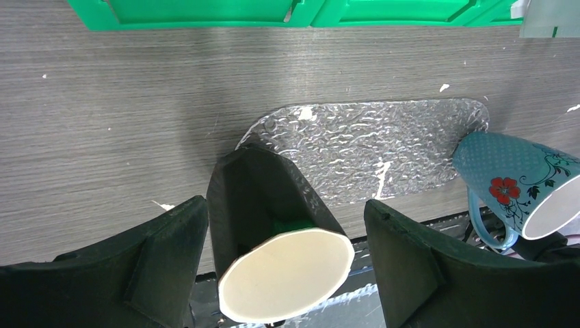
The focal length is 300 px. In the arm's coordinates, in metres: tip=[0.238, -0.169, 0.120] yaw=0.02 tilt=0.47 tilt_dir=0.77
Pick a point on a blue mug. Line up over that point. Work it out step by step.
Blue mug: pixel (520, 174)
Going straight down, the gripper lands at: (239, 121)
Error right in the picture ≈ 0.232 m
Error up in the picture ≈ -0.051 m
Picture right, in the arm's axes = (cos(yaw), sin(yaw)) = (cos(0.02), sin(0.02)) = (1.000, 0.020)
Picture up, in the arm's axes = (-sin(yaw), cos(yaw)) = (-0.020, 1.000)
Move = error right * picture right + error up * picture up = 0.232 * (1.000, 0.020) + (-0.051) * (-0.020, 1.000) = (0.233, -0.046) m
New position = tip + move = (0.238, -0.169) + (0.233, -0.046) = (0.471, -0.215) m
Length of the move = sqrt(0.233^2 + (-0.046)^2) = 0.237 m
Lined up before moving (within 0.02 m)? 0.237 >= 0.02, so no
